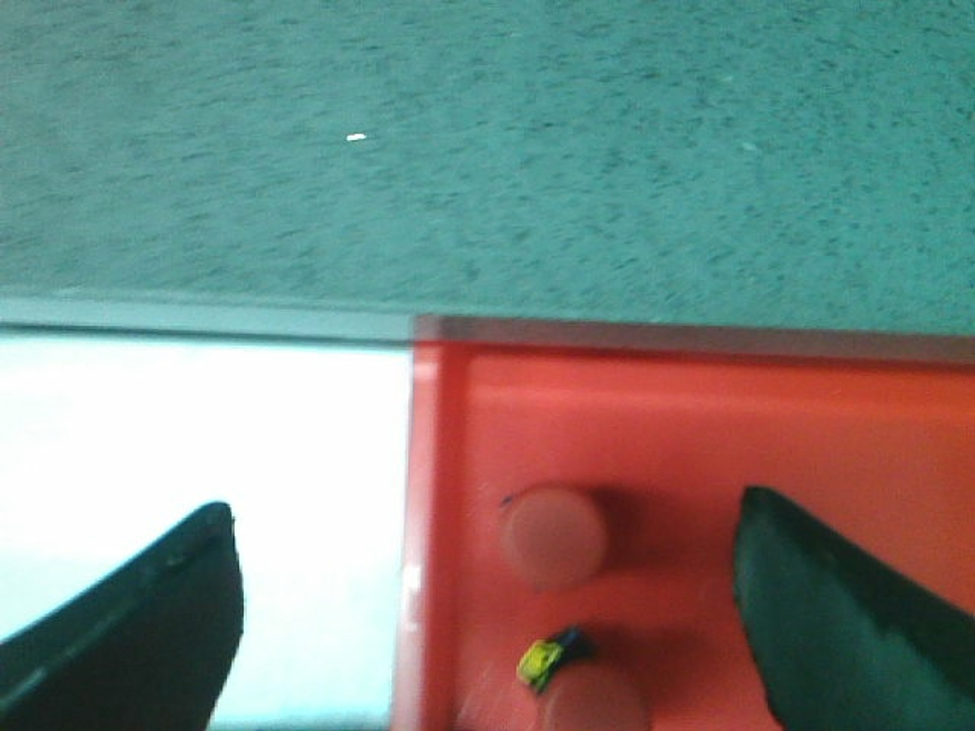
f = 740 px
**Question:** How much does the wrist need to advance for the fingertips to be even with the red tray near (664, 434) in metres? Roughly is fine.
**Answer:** Around 0.21 meters

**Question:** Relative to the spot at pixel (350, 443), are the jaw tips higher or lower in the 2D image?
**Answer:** Lower

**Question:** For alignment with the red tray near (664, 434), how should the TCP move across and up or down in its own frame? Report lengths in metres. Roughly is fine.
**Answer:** 0.08 meters right, then 0.09 meters down

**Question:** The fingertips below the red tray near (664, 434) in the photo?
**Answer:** Yes

